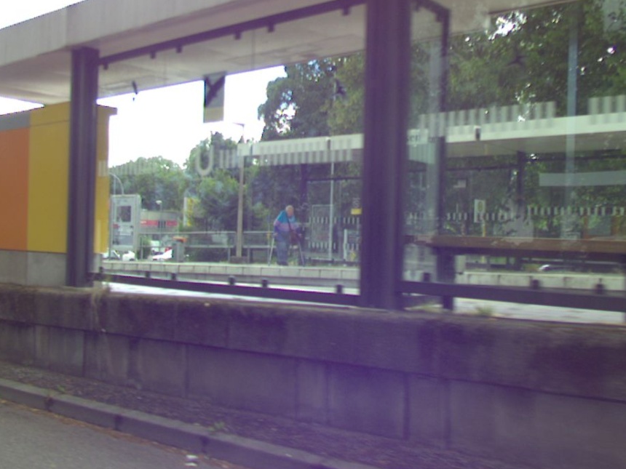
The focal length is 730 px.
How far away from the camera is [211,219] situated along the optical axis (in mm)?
45006

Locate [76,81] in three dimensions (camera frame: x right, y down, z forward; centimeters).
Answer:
(-287, -180, 864)

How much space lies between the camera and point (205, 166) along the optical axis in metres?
6.17

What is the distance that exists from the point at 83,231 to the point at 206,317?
6.95 ft

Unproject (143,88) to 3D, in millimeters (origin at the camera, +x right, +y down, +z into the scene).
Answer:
(-2142, -1782, 9004)

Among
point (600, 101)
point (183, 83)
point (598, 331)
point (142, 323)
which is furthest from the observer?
point (183, 83)

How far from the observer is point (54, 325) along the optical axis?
6.92 m

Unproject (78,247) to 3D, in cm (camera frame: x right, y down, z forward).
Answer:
(-231, 13, 706)

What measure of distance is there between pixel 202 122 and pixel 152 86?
10.2 ft

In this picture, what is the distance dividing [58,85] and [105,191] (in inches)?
81.7

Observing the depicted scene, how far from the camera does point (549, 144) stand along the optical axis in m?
4.22

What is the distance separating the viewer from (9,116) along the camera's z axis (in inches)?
319

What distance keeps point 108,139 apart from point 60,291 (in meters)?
1.67

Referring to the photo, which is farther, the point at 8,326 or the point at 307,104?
the point at 307,104

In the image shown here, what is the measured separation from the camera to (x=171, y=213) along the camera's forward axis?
6.56 m

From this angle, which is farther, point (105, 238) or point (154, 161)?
point (105, 238)

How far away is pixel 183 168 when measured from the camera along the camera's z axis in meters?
6.22

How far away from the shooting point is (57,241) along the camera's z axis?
24.5 feet

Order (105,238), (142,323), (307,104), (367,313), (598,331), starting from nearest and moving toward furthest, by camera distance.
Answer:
(598,331) → (367,313) → (142,323) → (105,238) → (307,104)

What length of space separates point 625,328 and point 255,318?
251 cm

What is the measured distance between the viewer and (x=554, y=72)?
25300 mm

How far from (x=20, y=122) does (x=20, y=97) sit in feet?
6.25

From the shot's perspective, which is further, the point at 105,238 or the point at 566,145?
the point at 105,238
